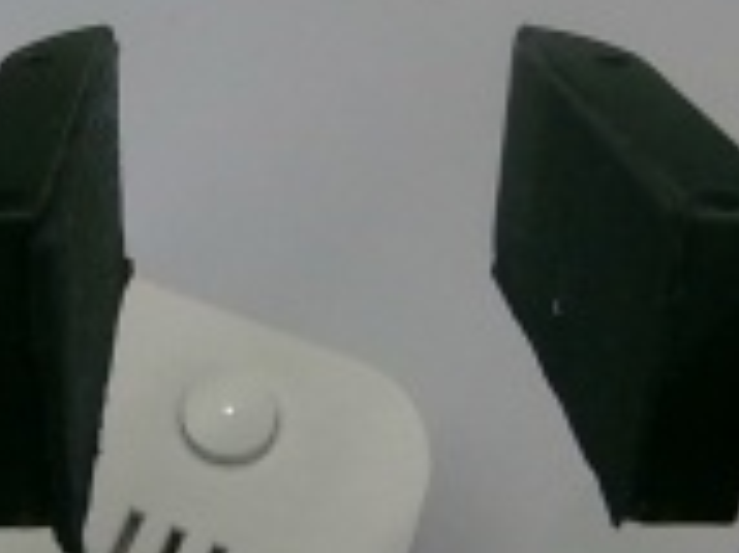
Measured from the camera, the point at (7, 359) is 3.2 inches away.
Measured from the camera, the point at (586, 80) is 3.9 inches away.
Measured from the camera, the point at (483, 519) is 7.9 inches away.
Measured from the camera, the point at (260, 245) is 8.8 inches away.
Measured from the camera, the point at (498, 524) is 7.9 inches away.
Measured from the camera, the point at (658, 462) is 3.6 inches away.
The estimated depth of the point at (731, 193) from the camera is 3.3 inches.
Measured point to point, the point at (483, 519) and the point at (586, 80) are 4.5 inches apart.
